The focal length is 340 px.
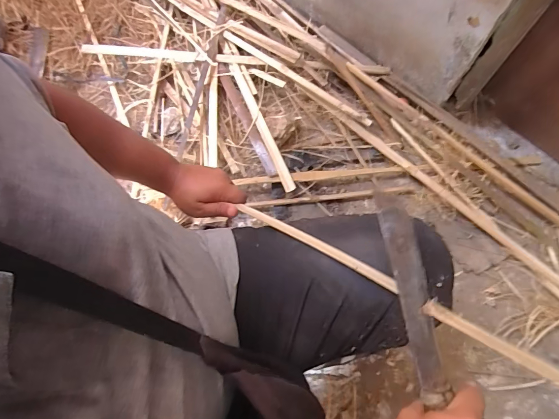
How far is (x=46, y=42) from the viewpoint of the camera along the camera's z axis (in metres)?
1.080

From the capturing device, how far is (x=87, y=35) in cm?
104.7

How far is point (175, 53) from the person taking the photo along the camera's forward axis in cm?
95.7

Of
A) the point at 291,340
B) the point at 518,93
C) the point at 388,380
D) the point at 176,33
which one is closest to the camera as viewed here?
the point at 291,340

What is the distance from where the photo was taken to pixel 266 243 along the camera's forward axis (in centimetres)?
45.4

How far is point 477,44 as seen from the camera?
0.728 metres

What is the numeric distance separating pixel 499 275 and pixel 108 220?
85.3 cm

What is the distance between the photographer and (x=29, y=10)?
110.2cm

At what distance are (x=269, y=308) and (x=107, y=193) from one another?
234 millimetres

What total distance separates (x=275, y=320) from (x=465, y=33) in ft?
2.384

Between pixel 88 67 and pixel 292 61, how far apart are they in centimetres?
62.5

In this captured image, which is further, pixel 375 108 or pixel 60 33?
pixel 60 33

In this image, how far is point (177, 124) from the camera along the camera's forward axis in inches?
37.27

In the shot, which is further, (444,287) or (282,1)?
(282,1)

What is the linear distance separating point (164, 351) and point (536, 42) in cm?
93.7

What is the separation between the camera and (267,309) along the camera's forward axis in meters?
0.414

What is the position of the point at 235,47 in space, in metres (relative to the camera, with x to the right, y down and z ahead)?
(-0.125, -0.461, 0.966)

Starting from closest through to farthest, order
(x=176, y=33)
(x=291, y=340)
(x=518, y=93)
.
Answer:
(x=291, y=340) → (x=518, y=93) → (x=176, y=33)

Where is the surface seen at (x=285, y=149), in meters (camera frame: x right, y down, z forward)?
(0.017, -0.164, 0.924)

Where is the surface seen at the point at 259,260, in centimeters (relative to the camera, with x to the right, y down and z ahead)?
(-2.6, 6.7, 44.0)

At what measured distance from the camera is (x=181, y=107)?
0.966m

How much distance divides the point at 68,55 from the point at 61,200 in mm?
1048

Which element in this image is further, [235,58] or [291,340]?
[235,58]
